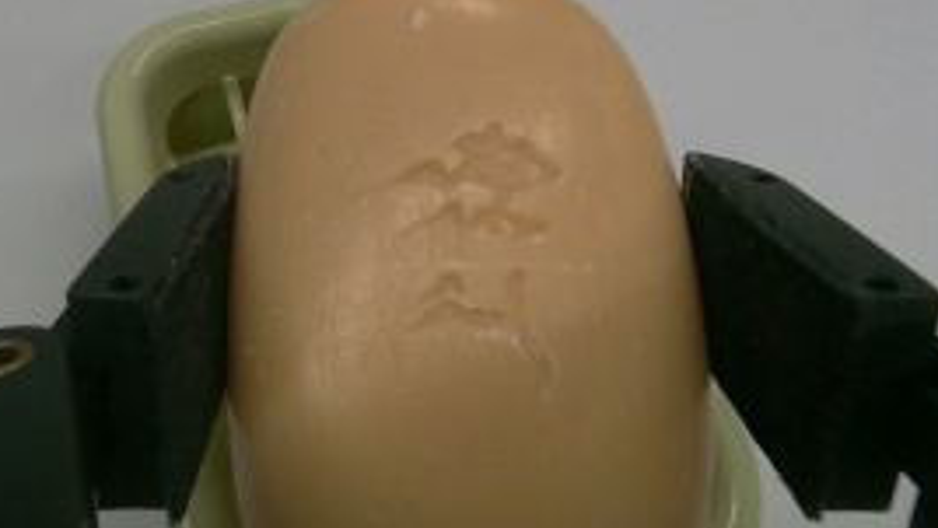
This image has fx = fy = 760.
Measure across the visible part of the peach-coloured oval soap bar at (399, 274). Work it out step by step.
Actual size ≈ 5.1 cm
Edges: (236, 274), (691, 274)
Size in the image = 691 − 236 = 455 px
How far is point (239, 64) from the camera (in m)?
0.150
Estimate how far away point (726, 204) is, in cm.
8.5
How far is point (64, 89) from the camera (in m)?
0.173
